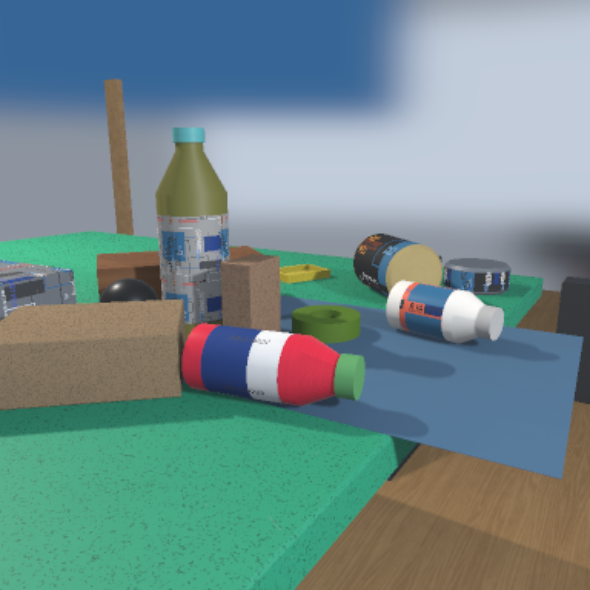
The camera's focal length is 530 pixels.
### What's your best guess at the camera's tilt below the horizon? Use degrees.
14

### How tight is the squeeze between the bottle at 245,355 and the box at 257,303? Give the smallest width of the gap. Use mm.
50

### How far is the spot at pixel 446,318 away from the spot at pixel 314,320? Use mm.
122

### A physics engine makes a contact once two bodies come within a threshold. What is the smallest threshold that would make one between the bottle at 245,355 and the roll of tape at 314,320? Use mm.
101

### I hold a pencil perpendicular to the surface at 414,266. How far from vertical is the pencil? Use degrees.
90

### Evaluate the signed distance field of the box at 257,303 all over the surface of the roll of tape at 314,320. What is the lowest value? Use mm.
15

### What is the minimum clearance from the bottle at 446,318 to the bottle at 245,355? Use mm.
143

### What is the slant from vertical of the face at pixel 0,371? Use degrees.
0

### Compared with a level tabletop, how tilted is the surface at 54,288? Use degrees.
90

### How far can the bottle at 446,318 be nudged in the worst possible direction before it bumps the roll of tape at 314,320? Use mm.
26

